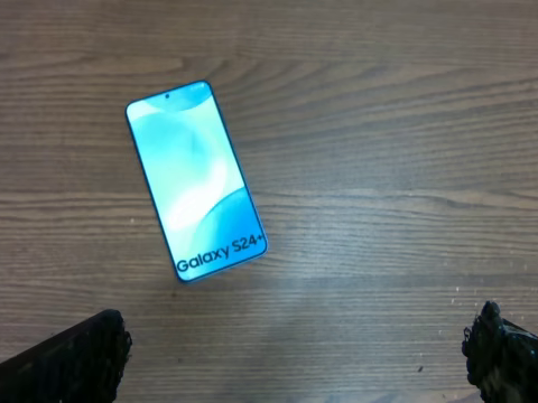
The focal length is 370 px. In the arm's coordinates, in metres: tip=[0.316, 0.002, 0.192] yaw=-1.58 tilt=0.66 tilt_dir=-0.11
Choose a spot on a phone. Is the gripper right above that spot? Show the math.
Phone: at (196, 180)
Going straight down, the gripper lands at: (282, 293)
Gap right in the picture ≈ -0.071 m
Gap up in the picture ≈ 0.087 m
Picture right, in the arm's axes = (cos(yaw), sin(yaw)) = (cos(-1.58), sin(-1.58)) = (-0.009, -1.000)
Picture up, in the arm's axes = (-sin(yaw), cos(yaw)) = (1.000, -0.009)
Move = gap right × picture right + gap up × picture up = -0.071 × (-0.009, -1.000) + 0.087 × (1.000, -0.009) = (0.088, 0.070) m
Goal = tip + move = (0.316, 0.002) + (0.088, 0.070) = (0.404, 0.072) m
Distance to move = √(0.088² + 0.070²) = 0.112 m
Lined up (within 0.02 m)? 0.112 ≥ 0.02, so no
